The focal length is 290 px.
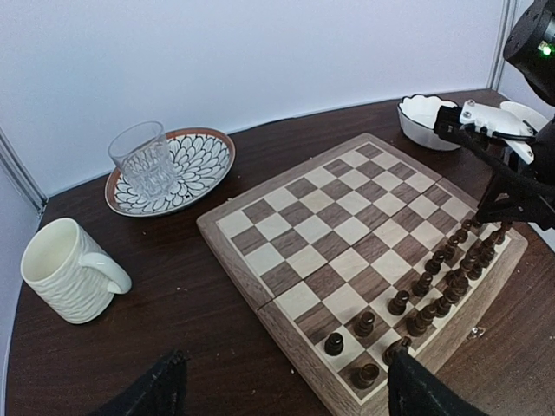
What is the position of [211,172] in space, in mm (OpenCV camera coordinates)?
(-110, -65, 419)

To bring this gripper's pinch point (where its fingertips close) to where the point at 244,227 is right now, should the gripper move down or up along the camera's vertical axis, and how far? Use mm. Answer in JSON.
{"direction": "up", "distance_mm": 41}

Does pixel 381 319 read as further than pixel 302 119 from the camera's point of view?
No

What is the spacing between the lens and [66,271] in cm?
23.1

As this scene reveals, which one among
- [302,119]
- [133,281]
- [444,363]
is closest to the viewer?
[444,363]

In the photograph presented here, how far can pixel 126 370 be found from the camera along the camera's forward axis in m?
0.237

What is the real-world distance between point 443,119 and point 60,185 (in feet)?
2.148

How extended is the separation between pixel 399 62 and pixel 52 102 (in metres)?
0.689

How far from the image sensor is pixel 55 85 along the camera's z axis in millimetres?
356

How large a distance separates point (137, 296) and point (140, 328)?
42 mm

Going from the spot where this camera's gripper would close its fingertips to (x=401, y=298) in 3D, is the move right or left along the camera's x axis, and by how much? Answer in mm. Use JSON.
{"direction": "right", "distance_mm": 92}

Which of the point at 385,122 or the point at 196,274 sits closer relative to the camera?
the point at 196,274

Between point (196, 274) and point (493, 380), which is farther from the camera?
point (196, 274)

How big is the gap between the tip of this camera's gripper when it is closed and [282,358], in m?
0.167

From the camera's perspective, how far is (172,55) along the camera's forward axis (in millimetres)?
408

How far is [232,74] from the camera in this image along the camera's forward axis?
465 millimetres

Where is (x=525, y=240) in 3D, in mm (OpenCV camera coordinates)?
(285, 28, 266)

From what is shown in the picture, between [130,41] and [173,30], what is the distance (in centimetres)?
7.2

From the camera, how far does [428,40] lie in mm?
516

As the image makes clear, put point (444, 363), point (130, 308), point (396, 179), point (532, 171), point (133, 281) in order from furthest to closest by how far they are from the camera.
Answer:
1. point (396, 179)
2. point (133, 281)
3. point (130, 308)
4. point (444, 363)
5. point (532, 171)

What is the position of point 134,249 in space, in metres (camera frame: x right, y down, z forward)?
(-0.197, 0.042, 0.346)

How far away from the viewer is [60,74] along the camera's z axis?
348 millimetres

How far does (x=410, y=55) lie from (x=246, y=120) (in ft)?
1.269

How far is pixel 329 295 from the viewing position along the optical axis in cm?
25.5

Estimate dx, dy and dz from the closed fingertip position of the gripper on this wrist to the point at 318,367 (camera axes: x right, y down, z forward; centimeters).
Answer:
(2.5, 6.7, 11.7)

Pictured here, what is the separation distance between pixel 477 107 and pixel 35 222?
0.706m

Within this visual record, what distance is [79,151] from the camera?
0.453 m
